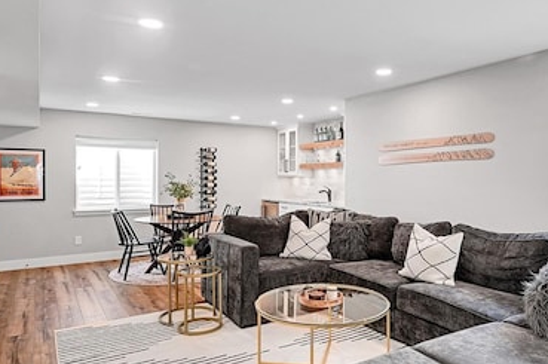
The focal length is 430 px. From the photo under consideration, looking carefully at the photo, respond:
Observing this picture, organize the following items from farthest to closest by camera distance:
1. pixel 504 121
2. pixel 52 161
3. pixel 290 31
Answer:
pixel 52 161 → pixel 504 121 → pixel 290 31

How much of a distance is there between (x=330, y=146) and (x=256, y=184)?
7.33ft

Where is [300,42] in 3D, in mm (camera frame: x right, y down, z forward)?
(222, -1076, 3287)

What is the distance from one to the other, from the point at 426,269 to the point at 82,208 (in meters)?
5.64

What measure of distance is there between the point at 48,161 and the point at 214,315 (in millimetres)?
4312

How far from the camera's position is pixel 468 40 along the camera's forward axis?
3.11 metres

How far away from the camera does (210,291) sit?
443cm

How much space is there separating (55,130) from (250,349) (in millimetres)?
5220

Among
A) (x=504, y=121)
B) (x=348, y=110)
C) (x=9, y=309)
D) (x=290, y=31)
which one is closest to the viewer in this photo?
(x=290, y=31)

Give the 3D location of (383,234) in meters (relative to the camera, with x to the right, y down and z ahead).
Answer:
(1.16, 0.54, 4.34)

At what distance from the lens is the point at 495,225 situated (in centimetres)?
370

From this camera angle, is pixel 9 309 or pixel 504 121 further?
pixel 9 309

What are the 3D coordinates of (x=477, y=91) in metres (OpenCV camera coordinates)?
(1.94, -0.86, 3.86)

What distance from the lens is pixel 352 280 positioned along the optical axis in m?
3.76

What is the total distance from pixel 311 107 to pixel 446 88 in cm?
236

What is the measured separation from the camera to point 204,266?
389cm

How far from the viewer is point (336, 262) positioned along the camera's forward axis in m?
4.23

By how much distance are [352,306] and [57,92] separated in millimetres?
4517

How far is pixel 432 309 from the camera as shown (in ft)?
9.72

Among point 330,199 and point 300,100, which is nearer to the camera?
point 300,100

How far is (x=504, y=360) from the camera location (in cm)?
186

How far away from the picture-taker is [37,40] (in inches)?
104

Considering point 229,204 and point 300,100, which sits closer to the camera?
point 300,100
